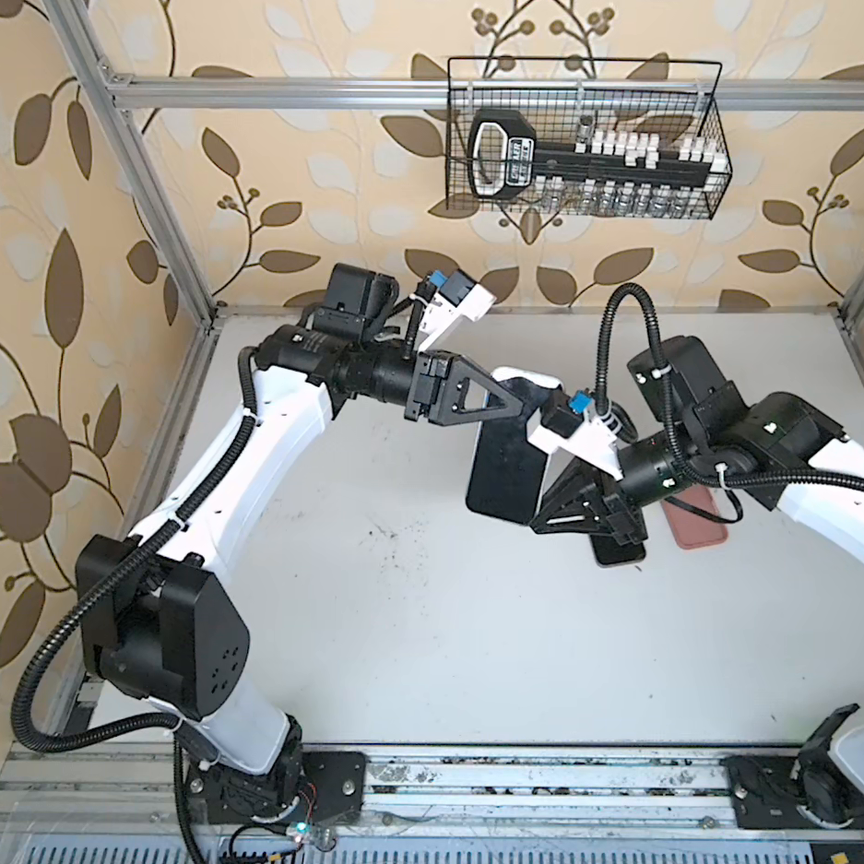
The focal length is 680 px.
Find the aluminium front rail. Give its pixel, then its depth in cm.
(643, 805), 74.8 cm
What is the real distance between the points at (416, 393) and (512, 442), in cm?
12.1
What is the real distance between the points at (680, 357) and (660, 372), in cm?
2.2
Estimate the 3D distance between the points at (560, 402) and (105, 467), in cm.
72.9
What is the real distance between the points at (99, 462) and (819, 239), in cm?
117.2
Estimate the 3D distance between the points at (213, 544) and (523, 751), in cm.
51.1
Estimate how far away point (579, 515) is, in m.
0.672
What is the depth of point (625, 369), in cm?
60.8
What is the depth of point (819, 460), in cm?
50.2
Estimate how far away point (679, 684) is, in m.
0.908
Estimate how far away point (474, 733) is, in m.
0.796
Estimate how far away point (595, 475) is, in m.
0.605
